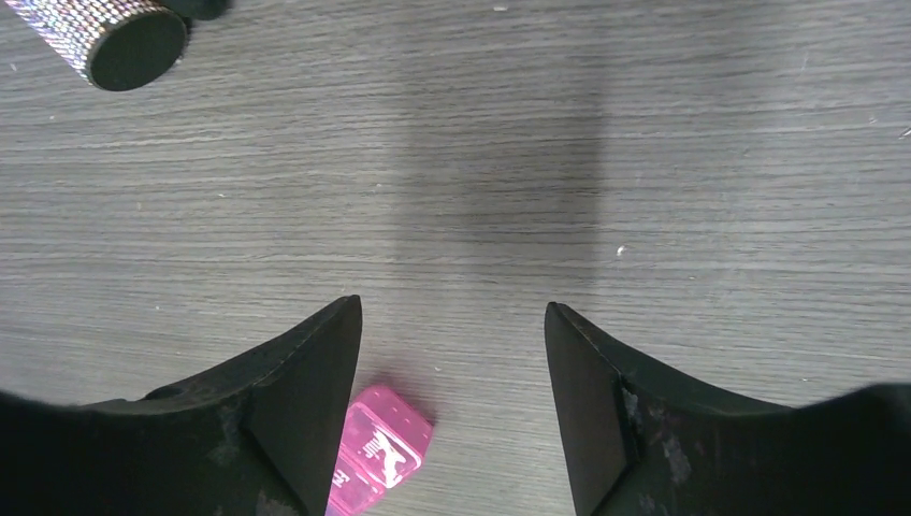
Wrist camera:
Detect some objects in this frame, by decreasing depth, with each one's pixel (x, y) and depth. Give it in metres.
1. pink box: [385, 440], 0.193 m
2. silver black cylinder: [114, 45], 0.151 m

